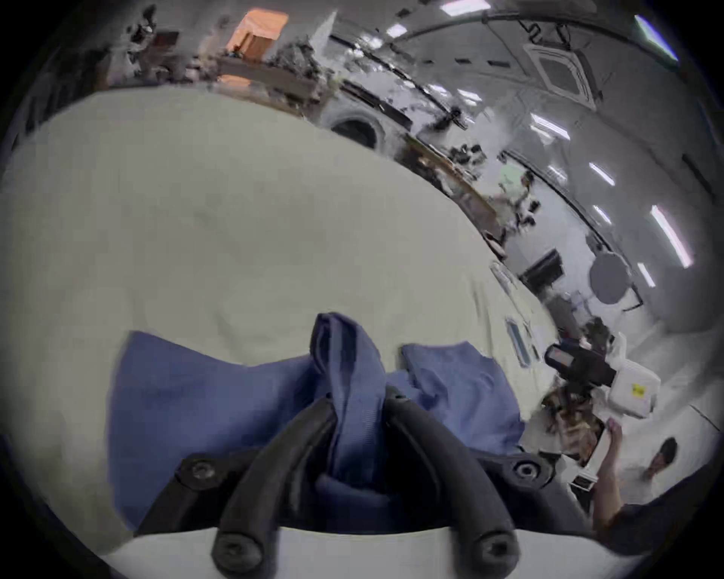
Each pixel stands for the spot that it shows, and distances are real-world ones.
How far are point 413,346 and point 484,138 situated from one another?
24.295 ft

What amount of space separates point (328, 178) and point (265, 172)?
146mm

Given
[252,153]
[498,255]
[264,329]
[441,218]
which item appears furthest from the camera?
[498,255]

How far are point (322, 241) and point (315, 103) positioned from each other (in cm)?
151.1

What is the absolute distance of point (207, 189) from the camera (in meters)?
0.198

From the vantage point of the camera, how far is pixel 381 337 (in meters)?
0.228

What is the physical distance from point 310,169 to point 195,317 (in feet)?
1.214

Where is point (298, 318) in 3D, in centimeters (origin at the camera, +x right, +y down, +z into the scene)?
(-5.6, 2.5, 18.4)

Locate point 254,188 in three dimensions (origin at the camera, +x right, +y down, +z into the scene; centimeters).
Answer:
(-14.8, -14.0, 25.0)

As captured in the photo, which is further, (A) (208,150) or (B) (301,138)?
(B) (301,138)

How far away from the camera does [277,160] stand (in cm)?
33.3

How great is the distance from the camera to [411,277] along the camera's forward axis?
341mm

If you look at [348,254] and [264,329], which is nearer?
[264,329]

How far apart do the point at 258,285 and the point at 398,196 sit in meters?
0.521

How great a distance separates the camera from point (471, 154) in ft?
11.269

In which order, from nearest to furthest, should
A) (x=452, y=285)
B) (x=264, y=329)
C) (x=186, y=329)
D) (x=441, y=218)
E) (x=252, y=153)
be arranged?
(x=186, y=329), (x=264, y=329), (x=252, y=153), (x=452, y=285), (x=441, y=218)

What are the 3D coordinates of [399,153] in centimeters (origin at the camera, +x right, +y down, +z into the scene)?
(29.2, -107.4, 145.4)

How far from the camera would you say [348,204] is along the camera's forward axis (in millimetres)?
373

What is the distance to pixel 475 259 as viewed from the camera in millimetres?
651

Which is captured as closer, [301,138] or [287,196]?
[287,196]

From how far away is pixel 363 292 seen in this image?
0.836ft

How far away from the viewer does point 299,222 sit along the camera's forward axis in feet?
0.861

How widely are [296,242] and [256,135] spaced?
0.352 m
